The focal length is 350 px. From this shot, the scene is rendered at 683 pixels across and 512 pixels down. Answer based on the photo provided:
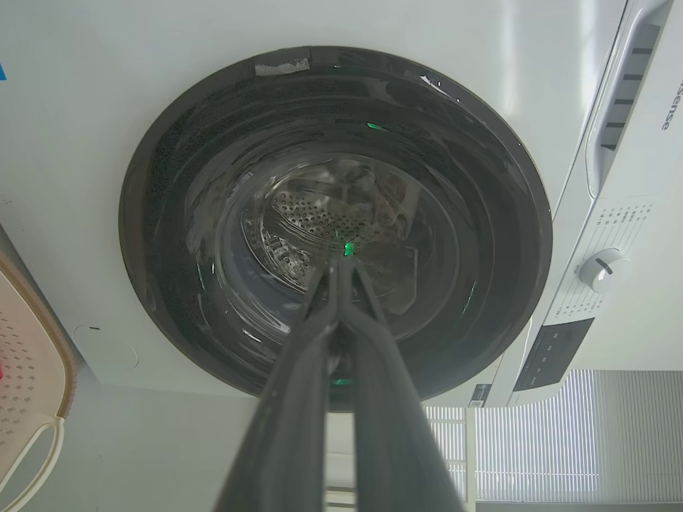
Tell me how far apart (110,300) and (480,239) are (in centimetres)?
51.8

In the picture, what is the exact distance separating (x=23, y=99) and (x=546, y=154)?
571 millimetres

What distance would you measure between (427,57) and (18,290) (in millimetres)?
480

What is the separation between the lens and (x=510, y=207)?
366 mm

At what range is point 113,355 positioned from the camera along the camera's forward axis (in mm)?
579

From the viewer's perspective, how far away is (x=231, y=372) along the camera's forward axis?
0.51 meters

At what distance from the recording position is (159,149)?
1.152 ft

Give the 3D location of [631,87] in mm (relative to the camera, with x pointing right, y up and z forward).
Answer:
(291, 169, 328)

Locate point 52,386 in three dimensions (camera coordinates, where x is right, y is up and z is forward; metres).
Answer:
(-0.365, -0.165, 0.438)

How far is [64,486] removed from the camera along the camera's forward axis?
591 millimetres

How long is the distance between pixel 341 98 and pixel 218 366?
39.8cm

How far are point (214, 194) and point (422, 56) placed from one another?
0.26 meters

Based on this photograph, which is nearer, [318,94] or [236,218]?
[318,94]

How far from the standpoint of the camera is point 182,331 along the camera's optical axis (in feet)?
1.56

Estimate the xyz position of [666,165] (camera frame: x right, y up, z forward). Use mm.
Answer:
(371, 103, 375)

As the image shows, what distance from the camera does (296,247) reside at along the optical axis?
49.4 centimetres

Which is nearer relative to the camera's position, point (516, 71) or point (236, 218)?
point (516, 71)

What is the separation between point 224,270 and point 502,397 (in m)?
0.51

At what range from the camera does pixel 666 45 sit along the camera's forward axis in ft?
1.00

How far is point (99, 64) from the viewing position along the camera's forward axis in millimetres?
342

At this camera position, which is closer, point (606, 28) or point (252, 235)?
point (606, 28)
